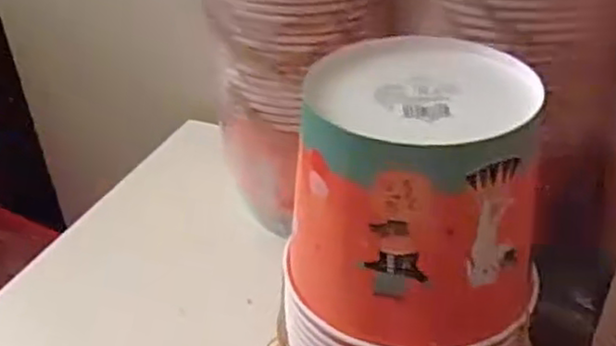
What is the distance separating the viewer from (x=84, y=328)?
0.569 meters

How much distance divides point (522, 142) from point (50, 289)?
0.427m

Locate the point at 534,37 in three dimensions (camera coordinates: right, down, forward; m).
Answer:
(0.157, -0.094, 0.500)

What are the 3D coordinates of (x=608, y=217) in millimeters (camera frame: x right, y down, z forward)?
(231, 35, 553)

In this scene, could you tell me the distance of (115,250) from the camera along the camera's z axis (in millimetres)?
645

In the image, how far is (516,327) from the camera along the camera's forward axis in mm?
422

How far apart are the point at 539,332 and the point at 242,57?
0.324 meters

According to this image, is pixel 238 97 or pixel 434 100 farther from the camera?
pixel 238 97

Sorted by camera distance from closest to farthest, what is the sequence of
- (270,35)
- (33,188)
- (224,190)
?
(270,35) < (224,190) < (33,188)

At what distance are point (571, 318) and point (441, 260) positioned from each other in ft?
0.753

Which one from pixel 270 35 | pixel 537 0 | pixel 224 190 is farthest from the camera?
pixel 224 190

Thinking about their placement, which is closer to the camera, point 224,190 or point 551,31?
point 551,31

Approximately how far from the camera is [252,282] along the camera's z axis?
0.619 m

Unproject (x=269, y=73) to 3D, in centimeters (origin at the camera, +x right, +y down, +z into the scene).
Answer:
(-3.3, -8.2, 57.7)

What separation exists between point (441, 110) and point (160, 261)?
13.51 inches

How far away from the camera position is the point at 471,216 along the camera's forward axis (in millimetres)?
368

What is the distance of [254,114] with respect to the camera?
1.974 feet

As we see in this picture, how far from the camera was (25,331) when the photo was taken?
0.561 meters

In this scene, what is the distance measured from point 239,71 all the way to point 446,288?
0.934 ft

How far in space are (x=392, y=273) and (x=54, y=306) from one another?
1.105 ft

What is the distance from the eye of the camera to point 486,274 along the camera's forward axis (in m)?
0.385

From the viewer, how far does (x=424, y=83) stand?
41.7 cm

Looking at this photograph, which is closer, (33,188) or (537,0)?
(537,0)
